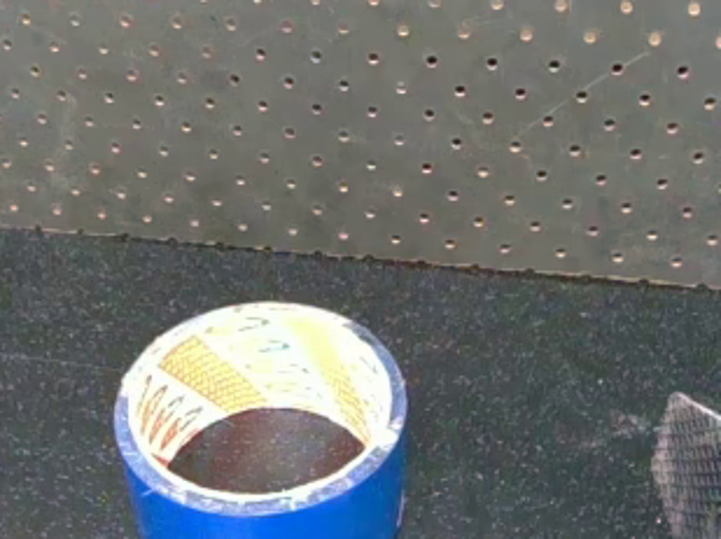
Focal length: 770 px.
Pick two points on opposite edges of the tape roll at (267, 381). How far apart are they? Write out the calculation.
Actual size ≈ 8.7 cm
Opposite edges: (120, 445), (404, 445)
Size in pixels = 404 - 120 = 284 px
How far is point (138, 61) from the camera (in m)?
0.367
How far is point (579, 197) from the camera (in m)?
0.350
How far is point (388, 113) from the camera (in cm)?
35.2
